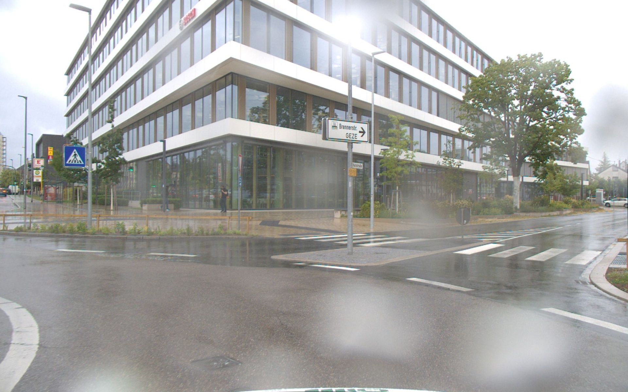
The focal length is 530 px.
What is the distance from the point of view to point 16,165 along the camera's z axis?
18967 millimetres

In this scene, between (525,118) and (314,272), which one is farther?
(525,118)

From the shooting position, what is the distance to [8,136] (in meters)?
18.7

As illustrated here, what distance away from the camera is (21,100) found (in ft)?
62.0

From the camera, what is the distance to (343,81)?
4478 centimetres

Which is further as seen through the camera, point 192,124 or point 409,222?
point 192,124

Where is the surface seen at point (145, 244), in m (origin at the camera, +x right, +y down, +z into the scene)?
(-5.96, 1.69, 18.15)

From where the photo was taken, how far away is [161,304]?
287 inches

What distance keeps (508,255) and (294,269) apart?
7.13 meters

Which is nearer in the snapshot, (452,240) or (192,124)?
(452,240)

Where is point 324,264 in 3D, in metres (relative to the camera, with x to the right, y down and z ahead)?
(0.14, 1.58, 12.21)

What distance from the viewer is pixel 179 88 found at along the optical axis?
141 feet

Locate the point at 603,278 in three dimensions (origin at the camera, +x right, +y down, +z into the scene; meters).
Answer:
(5.92, 1.69, 10.99)

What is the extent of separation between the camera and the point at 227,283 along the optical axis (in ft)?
30.2

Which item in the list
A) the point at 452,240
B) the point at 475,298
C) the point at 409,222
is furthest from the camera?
the point at 409,222

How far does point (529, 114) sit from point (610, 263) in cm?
3337

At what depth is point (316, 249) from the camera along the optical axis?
14.2m

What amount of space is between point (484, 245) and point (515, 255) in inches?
92.0

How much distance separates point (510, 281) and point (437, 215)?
64.8 ft

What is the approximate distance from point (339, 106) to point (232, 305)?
44.1 meters

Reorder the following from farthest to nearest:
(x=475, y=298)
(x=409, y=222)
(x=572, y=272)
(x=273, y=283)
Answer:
(x=409, y=222) > (x=572, y=272) > (x=273, y=283) > (x=475, y=298)

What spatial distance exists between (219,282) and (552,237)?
278 inches

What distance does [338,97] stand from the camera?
151 ft
